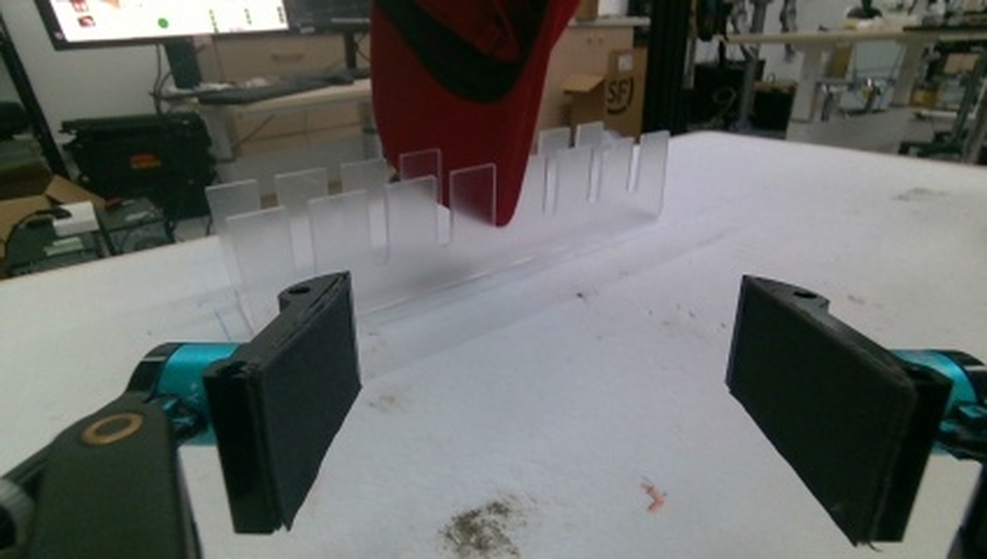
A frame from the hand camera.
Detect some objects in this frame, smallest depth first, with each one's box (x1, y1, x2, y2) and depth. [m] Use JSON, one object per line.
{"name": "clear acrylic rack", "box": [207, 123, 668, 331], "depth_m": 0.271}
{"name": "black keyboard", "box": [196, 79, 331, 105], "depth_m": 1.325}
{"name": "cardboard box", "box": [0, 175, 105, 259], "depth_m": 1.858}
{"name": "black plastic crate", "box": [63, 114, 214, 219], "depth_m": 2.335}
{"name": "cardboard box", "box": [563, 49, 647, 140], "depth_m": 2.860}
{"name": "cardboard box", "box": [943, 54, 980, 75], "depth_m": 3.637}

